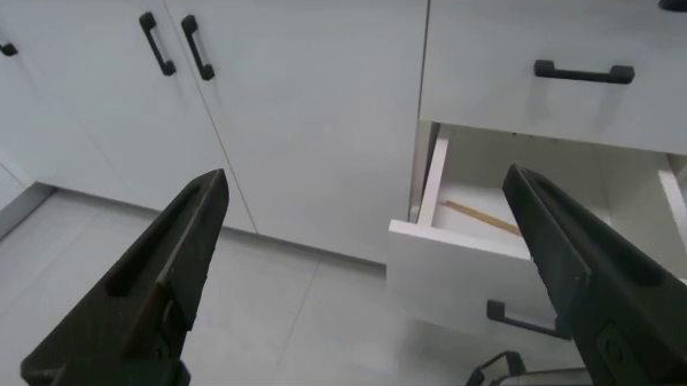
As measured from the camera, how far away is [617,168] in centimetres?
62.9

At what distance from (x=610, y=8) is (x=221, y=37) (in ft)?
1.62

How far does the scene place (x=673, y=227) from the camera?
45.2 cm

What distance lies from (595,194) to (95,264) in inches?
48.14

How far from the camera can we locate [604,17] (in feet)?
1.33

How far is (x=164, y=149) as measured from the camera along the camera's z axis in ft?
2.65

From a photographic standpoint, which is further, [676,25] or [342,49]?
[342,49]

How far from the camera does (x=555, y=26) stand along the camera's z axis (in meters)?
0.42

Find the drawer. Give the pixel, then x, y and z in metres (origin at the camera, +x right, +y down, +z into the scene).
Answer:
(434, 233), at (0.102, 0.045, 0.431)

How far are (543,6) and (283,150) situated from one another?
1.498ft

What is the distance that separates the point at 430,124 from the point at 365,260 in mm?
517

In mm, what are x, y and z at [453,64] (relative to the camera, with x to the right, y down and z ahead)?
(141, -167, 491)

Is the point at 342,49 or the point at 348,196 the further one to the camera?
the point at 348,196

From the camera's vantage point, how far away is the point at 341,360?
843 millimetres

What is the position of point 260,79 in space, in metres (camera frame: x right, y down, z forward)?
(-0.133, -0.181, 0.599)

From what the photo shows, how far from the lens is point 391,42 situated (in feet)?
1.62

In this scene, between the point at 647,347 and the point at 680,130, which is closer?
the point at 647,347

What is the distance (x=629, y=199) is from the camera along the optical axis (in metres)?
0.57
